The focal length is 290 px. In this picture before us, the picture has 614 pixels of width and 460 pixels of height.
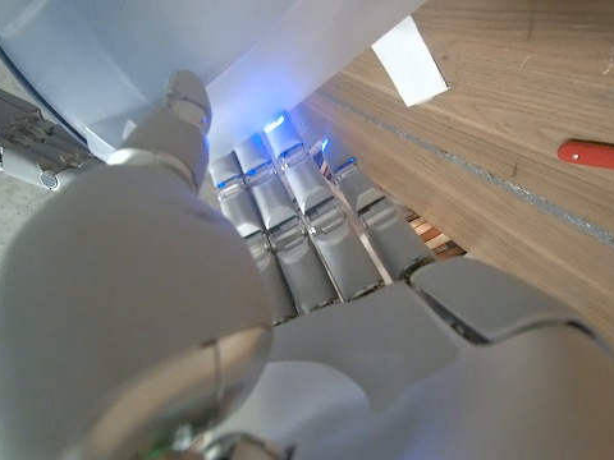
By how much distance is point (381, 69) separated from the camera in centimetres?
43.0

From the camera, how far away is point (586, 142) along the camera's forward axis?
24.2cm

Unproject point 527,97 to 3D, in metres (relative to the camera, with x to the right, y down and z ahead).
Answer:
(0.206, -0.113, 0.262)

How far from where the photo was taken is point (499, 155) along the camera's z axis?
339 mm

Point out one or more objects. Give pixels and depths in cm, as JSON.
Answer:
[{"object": "small white label", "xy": [411, 64], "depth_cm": 36.8}]

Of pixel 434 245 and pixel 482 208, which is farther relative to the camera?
pixel 434 245

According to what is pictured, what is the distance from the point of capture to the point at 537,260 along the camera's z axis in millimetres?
409

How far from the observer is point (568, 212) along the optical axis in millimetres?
305

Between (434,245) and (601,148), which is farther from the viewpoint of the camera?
(434,245)

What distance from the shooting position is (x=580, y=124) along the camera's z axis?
237 millimetres

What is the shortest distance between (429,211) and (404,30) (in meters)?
0.38

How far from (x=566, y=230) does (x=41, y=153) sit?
536 millimetres

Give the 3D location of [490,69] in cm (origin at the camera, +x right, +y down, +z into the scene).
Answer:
(17.8, -14.3, 27.5)

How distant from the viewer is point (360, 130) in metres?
0.66

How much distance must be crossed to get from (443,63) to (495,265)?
1.222 ft

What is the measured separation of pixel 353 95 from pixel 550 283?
447 mm

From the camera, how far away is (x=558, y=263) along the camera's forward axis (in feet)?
1.23

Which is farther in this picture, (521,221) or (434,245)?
(434,245)
